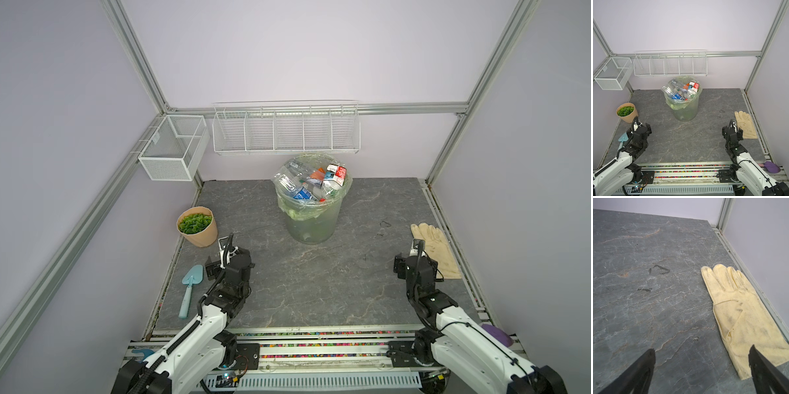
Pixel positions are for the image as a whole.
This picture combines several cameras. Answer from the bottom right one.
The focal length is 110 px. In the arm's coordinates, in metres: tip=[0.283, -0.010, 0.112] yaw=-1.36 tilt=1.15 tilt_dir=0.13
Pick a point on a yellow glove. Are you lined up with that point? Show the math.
Yellow glove: at (738, 313)
Going straight down, the gripper lands at: (689, 369)
Error right in the image: about 0.094 m
Error up in the image: about 0.089 m
Image right, in the arm's axes = (cos(yaw), sin(yaw)) = (cos(-1.36), sin(-1.36)) = (0.209, -0.978)
Image up, in the arm's axes = (-sin(yaw), cos(yaw)) = (0.978, 0.209)
Move = error right * image right + error up * image up = 0.094 * (0.209, -0.978) + 0.089 * (0.978, 0.209) = (0.107, -0.073) m
Goal = tip + move = (0.283, -0.010) + (0.107, -0.073) = (0.390, -0.083) m
Distance to move = sqrt(0.107^2 + (-0.073)^2) = 0.130 m
Lined up (within 0.02 m)? 0.130 >= 0.02, so no
